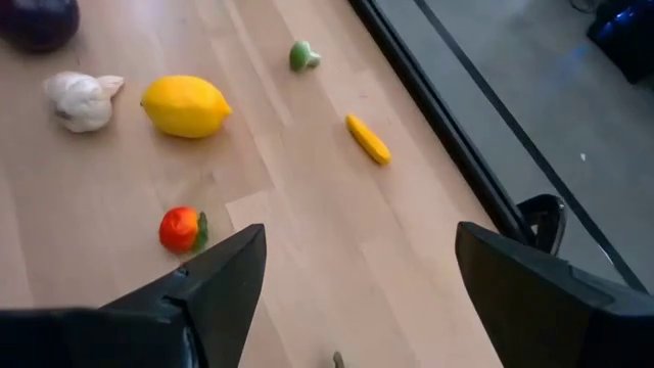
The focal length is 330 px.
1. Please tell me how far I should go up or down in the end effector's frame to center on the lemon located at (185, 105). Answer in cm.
Up 2.1 cm.
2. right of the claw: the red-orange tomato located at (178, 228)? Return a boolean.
False
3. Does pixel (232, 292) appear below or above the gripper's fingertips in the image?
Below.
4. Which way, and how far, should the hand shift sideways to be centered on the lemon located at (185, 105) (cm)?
Left 12.5 cm.
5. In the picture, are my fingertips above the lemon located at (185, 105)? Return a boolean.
False.
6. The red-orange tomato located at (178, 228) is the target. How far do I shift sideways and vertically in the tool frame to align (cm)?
Left 11.8 cm; down 5.8 cm.
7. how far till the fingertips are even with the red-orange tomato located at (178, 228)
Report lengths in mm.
117 mm.
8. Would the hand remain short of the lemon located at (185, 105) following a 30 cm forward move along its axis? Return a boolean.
False
